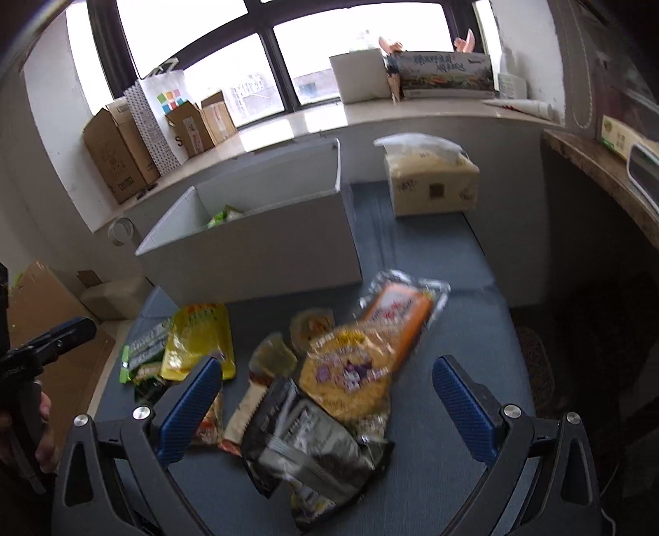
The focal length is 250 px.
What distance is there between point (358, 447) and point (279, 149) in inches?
19.45

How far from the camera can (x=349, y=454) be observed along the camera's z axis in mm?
146

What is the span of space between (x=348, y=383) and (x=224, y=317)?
0.199m

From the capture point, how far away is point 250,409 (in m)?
0.203

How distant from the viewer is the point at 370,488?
0.486 feet

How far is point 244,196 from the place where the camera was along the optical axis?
429mm

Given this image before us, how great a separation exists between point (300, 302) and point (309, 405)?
6.04 inches

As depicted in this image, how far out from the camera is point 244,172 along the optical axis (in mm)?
398

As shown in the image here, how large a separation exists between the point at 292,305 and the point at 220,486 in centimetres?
22.3

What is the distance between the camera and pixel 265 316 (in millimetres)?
304

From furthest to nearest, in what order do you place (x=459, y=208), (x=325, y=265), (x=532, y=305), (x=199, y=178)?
(x=532, y=305)
(x=199, y=178)
(x=459, y=208)
(x=325, y=265)

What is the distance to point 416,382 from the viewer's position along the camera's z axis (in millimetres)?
201

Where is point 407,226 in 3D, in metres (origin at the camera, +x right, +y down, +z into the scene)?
(0.121, -0.086, 0.350)

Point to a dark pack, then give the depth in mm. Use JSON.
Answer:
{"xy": [313, 450], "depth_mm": 139}

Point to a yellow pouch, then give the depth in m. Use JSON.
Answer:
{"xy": [199, 342], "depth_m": 0.268}

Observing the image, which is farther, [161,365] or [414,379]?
[161,365]

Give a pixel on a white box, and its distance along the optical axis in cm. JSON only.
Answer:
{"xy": [255, 256], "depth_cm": 27.4}

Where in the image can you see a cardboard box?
(43, 300)

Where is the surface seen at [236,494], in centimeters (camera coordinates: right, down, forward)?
(-8.0, 19.0, 16.0)

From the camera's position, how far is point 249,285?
30.8cm

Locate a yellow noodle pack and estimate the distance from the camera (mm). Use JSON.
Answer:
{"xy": [349, 371], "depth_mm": 190}

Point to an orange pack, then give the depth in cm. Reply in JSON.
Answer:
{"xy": [399, 318], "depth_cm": 23.2}

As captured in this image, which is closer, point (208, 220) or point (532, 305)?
point (208, 220)
